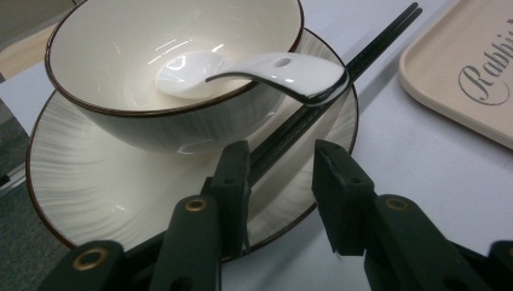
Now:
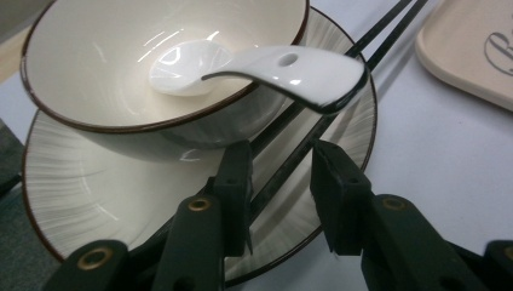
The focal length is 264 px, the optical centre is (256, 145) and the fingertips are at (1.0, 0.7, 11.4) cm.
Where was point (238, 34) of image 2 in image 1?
[240, 47]
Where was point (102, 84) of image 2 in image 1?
[112, 79]
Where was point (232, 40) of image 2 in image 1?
[234, 52]
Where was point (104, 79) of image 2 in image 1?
[115, 75]
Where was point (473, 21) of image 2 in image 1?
[450, 54]
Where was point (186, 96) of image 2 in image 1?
[188, 98]
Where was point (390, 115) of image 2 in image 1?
[371, 130]
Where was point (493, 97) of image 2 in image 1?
[465, 120]
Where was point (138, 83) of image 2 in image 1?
[145, 83]
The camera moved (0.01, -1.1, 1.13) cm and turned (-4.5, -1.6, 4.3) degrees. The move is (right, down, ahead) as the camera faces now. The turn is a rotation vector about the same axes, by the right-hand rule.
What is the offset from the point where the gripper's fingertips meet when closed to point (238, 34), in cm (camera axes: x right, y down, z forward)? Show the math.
Match in image 1: (240, 47)
Lens distortion: small
With the camera's turn undone = (240, 47) rotated by (4.5, 1.6, -4.3) degrees = (239, 24)
Shift in y = 24 - 34 = -10 px
Pixels from centre = 24 - 145 = -121 px
Depth = (focal length × move down - pixels from centre × move ahead) / shift = (264 × (-1.1) - (-121) × 1.13) / (-10) = (-290.4 - (-136.73)) / (-10) = -153.67 / (-10) = 15.4 cm
Right of the camera = (x - centre x) × depth / focal length = (238 - 256) × 15.4 / 264 = -1.1 cm
Down from the camera = (y - centre y) × depth / focal length = (34 - 145) × 15.4 / 264 = -6.5 cm
From the fingertips = (right, down, depth) - fingertips = (-1.1, -6.5, 15.4) - (1.0, 0.7, 11.4) = (-2.1, -7.2, 4.0) cm
If I closed now, would that point be between the fingertips? no
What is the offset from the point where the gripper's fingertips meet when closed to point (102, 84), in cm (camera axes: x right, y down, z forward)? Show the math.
Match in image 1: (112, 79)
Lens distortion: small
With the camera's turn undone = (112, 79) rotated by (4.5, 1.6, -4.3) degrees = (113, 69)
Shift in y = 69 - 84 = -15 px
Pixels from centre = 69 - 145 = -76 px
Depth = (focal length × move down - pixels from centre × move ahead) / shift = (264 × (-1.1) - (-76) × 1.13) / (-15) = (-290.4 - (-85.88)) / (-15) = -204.52 / (-15) = 13.6 cm
Right of the camera = (x - centre x) × depth / focal length = (102 - 256) × 13.6 / 264 = -7.9 cm
Down from the camera = (y - centre y) × depth / focal length = (84 - 145) × 13.6 / 264 = -3.1 cm
From the fingertips = (right, down, depth) - fingertips = (-7.9, -3.1, 13.6) - (1.0, 0.7, 11.4) = (-8.9, -3.8, 2.2) cm
If I closed now, would that point be between the fingertips? no
